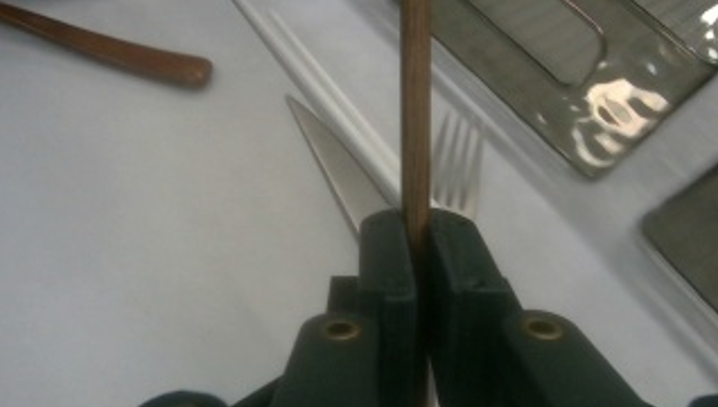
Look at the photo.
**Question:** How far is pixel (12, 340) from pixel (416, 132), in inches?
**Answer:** About 6.0 inches, straight-line.

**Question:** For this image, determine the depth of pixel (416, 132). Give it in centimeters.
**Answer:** I'd say 8.8 centimeters.

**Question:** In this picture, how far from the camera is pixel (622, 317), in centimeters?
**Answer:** Roughly 19.6 centimeters from the viewpoint.

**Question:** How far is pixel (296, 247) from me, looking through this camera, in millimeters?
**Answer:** I'd estimate 190 millimeters.

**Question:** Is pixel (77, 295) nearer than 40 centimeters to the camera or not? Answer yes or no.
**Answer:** yes

